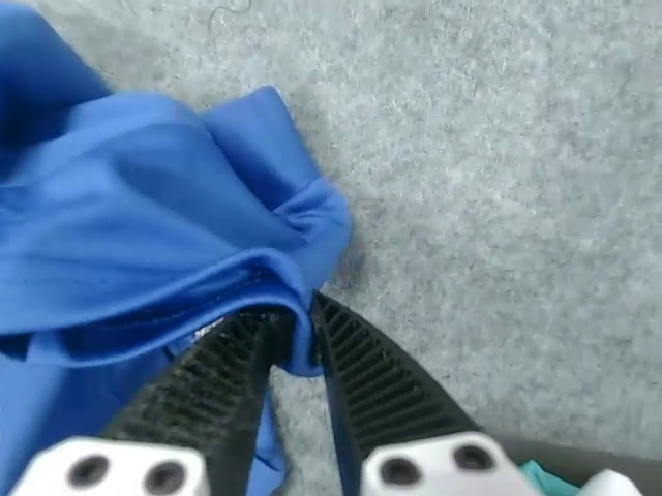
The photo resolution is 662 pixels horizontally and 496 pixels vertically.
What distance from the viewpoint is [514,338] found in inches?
6.83

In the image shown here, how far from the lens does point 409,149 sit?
0.572 feet

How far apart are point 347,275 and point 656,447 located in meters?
0.133

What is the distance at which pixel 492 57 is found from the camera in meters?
0.177

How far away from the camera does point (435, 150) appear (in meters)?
0.175

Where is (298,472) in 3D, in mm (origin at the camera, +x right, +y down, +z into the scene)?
(-10, 82, 169)

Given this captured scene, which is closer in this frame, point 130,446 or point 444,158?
point 130,446

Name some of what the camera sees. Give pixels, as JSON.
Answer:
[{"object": "blue shirt", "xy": [156, 228]}]

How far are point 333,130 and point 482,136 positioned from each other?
0.183 feet

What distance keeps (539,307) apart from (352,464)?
4.67 inches

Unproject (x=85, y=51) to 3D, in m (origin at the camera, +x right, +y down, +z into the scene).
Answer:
(-0.087, -0.069, 0.170)

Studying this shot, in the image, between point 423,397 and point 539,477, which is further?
point 539,477

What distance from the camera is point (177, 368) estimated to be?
0.098m

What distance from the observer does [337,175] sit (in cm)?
17.3

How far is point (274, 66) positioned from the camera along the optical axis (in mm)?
173

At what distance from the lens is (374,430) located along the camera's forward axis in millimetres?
86

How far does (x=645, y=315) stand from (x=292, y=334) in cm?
13.8

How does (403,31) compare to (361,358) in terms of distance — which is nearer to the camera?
(361,358)
